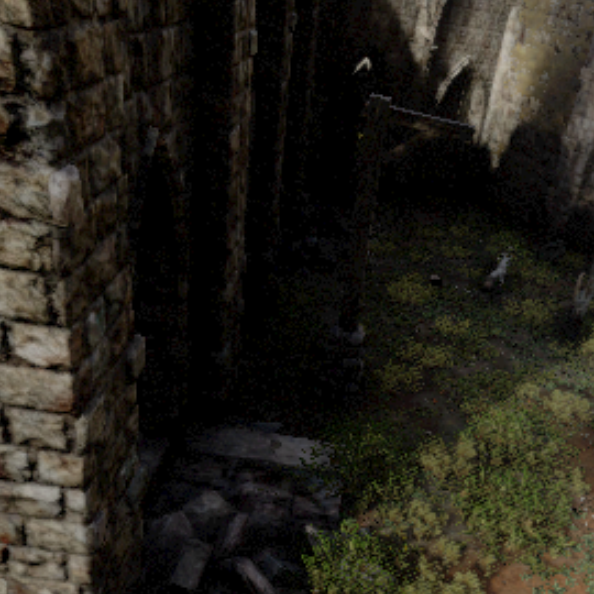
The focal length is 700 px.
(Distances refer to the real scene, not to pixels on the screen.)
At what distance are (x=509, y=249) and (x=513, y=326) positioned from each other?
15.2 ft

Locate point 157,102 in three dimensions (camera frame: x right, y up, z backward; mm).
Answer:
(-1258, 1759, -7815)

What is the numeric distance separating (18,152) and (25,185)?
176mm

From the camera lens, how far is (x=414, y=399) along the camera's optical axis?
12.5 metres

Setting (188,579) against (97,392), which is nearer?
(97,392)

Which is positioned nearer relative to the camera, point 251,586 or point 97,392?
point 97,392

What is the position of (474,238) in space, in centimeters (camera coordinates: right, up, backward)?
(560, 170, -2230)

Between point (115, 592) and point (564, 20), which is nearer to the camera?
point (115, 592)

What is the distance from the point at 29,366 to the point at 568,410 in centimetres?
970

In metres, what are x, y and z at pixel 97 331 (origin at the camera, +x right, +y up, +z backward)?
(-1.37, -0.31, -5.44)

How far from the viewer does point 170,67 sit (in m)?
8.14

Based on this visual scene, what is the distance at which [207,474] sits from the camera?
967 centimetres

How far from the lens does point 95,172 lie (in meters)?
5.19

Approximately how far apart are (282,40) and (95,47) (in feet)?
27.9

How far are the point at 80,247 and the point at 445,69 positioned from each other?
75.2ft

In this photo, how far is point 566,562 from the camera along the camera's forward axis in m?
8.46

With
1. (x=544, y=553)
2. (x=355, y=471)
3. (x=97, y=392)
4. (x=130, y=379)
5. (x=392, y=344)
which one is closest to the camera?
(x=97, y=392)

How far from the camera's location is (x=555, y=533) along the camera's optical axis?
8797mm

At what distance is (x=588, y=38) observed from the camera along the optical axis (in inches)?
910

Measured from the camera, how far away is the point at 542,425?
11514 millimetres

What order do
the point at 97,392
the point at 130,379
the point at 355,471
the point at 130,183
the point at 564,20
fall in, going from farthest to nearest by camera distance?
the point at 564,20 → the point at 355,471 → the point at 130,183 → the point at 130,379 → the point at 97,392

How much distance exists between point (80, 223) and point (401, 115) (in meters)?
6.63

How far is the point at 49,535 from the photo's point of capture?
5.64 metres
